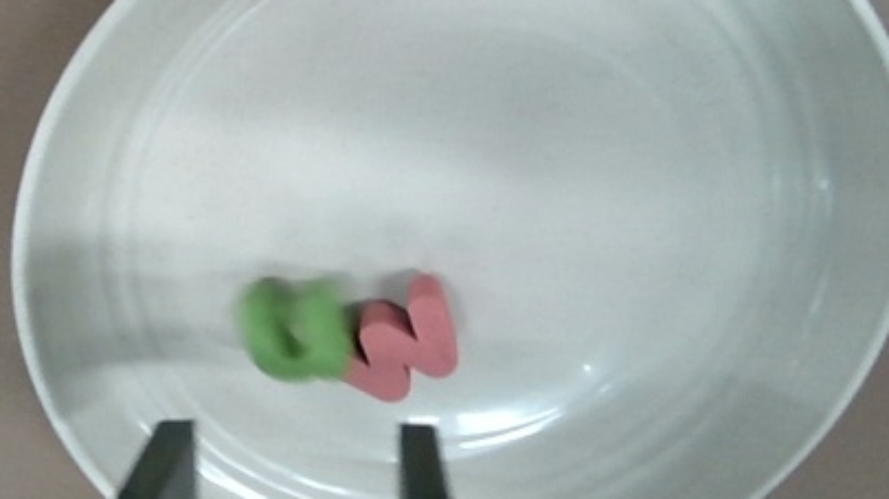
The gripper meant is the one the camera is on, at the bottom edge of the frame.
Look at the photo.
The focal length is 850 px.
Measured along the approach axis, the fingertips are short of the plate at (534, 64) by 3.0 cm.
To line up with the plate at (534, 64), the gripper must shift right.
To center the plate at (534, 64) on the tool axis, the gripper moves 5.0 cm right and 7.9 cm up.
